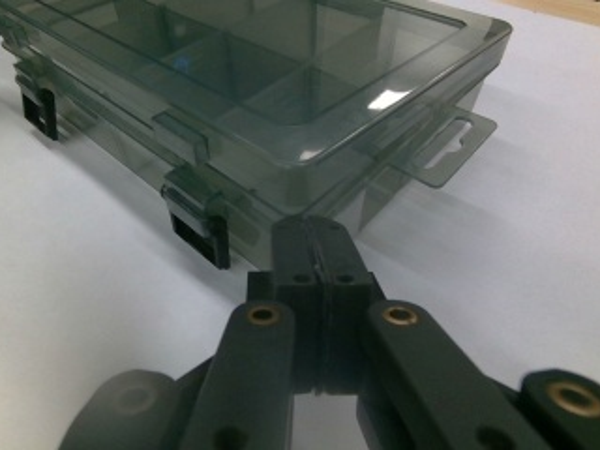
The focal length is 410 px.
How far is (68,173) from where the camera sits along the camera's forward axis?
0.587ft

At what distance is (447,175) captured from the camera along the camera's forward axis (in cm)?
12.7

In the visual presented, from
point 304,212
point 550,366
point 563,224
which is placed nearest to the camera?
point 304,212

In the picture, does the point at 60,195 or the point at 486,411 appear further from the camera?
the point at 60,195

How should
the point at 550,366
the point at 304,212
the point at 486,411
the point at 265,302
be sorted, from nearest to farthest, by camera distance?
1. the point at 486,411
2. the point at 265,302
3. the point at 304,212
4. the point at 550,366

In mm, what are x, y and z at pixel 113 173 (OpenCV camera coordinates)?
(-85, -23, 178)

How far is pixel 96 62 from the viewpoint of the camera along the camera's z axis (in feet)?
0.463

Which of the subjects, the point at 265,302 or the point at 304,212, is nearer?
the point at 265,302

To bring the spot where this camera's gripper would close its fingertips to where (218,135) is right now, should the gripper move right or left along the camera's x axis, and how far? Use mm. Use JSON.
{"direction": "left", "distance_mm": 20}

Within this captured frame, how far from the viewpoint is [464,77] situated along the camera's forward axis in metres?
0.153

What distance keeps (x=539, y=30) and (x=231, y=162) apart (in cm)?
25.3

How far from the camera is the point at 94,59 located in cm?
14.3

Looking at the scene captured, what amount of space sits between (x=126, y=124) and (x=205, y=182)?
4.5 cm

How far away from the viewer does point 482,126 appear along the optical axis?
14.2 centimetres

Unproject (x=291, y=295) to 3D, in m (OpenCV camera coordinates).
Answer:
(-0.002, 0.013, 0.076)

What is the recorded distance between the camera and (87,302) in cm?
13.6

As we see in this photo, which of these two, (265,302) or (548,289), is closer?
(265,302)

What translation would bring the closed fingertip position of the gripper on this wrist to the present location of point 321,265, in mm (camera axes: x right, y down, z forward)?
(4, 2, -32)

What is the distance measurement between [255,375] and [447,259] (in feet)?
0.362

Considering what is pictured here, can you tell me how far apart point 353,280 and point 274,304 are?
0.61 inches

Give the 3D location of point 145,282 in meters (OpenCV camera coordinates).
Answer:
(-0.055, 0.020, 0.141)

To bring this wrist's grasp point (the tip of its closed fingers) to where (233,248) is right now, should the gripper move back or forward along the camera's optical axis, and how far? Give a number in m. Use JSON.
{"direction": "forward", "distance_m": 0.031}

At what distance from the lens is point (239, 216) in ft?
0.394

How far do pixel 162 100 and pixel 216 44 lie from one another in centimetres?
9.2

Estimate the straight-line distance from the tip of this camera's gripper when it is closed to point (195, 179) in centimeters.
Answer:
4.1

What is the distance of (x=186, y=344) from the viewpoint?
4.97 inches

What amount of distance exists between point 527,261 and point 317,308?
10.4 cm
